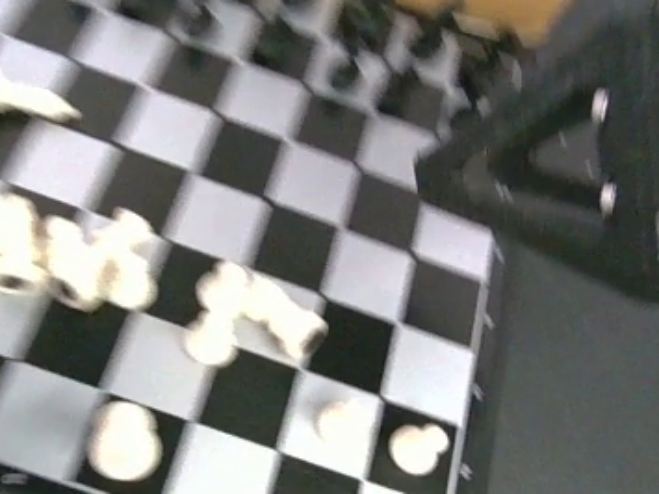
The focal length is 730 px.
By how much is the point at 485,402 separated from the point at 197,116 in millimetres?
161

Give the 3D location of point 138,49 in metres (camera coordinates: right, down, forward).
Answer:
(-0.081, -0.083, 0.309)

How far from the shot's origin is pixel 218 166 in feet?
0.96

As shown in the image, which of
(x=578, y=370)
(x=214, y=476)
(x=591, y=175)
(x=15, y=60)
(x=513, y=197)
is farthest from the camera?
(x=591, y=175)

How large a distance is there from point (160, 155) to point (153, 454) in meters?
0.12

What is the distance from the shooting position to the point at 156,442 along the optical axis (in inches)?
9.17

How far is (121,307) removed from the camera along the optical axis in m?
0.25

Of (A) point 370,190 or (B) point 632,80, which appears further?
(A) point 370,190

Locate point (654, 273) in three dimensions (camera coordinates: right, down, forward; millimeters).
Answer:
(72, 6, 168)

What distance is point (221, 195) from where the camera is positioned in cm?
28.5

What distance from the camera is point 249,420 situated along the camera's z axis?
24.6 centimetres

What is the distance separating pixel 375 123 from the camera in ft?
1.07

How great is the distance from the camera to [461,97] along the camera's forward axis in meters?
0.35

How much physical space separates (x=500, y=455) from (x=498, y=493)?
1.5cm

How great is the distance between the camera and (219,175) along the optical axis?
0.29 metres

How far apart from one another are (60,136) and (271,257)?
94 mm

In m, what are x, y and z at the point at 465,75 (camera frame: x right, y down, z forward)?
(0.063, -0.081, 0.356)

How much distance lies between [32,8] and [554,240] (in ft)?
0.78

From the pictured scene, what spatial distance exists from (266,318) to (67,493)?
0.294 feet

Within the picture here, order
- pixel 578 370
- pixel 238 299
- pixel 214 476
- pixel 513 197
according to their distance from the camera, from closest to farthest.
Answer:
pixel 513 197 → pixel 214 476 → pixel 238 299 → pixel 578 370

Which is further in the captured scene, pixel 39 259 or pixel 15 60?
pixel 15 60

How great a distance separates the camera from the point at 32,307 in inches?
9.53

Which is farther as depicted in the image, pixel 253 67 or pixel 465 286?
pixel 253 67
